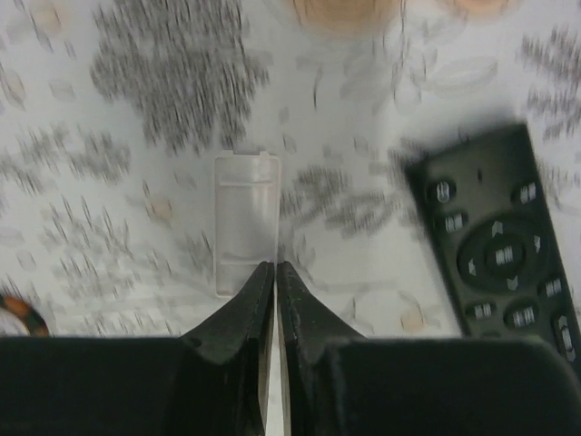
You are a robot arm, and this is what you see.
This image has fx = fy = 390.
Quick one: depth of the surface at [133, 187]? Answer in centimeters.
14.0 centimeters.

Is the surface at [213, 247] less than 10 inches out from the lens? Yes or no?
Yes.

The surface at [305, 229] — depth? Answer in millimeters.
145 millimeters.

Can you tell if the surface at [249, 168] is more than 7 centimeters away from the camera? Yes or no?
Yes.

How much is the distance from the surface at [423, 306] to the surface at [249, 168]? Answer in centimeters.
8.6 centimeters.

